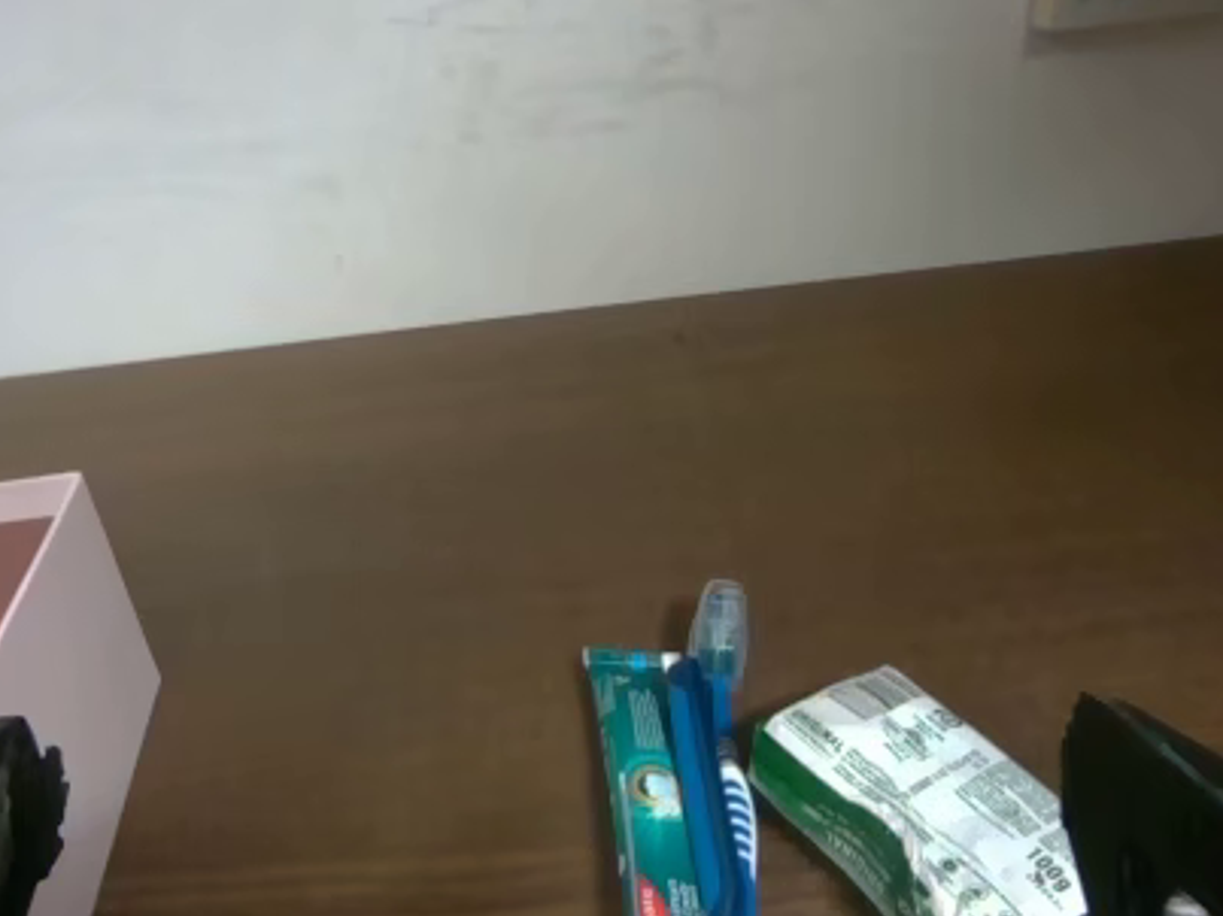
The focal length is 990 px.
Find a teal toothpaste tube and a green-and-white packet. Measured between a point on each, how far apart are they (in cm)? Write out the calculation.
Teal toothpaste tube: pixel (629, 671), depth ≈ 32.7 cm
Green-and-white packet: pixel (884, 777), depth ≈ 25.7 cm
Difference across the image ≈ 6.0 cm
Depth difference = 32.7 - 25.7 = 7.0 cm
Straight-line distance = sqrt(difference across the image^2 + depth difference^2) = sqrt(6.0^2 + 7.0^2) = 9.2 cm
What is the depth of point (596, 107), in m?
0.57
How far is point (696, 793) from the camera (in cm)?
27.3
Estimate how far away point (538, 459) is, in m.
0.47
